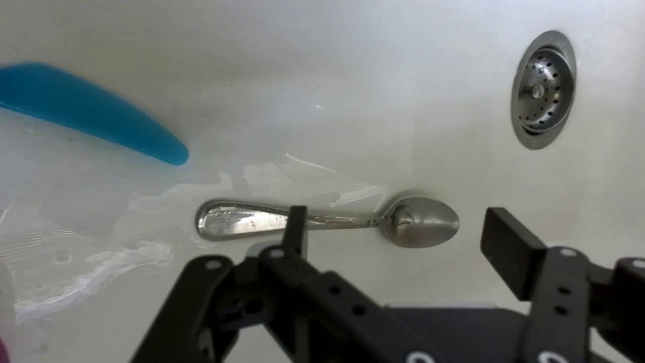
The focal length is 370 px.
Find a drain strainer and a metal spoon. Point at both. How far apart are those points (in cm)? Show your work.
Drain strainer: pixel (545, 77), depth ≈ 35.8 cm
Metal spoon: pixel (417, 223), depth ≈ 27.2 cm
Gap across the image ≈ 19.6 cm
Depth gap = 35.8 − 27.2 = 8.6 cm
Straight-line distance = √(gap across the image² + depth gap²) = √(19.6² + 8.6²) = 21.4 cm
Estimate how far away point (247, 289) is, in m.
0.11
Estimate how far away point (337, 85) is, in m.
0.23
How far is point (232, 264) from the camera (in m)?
0.11
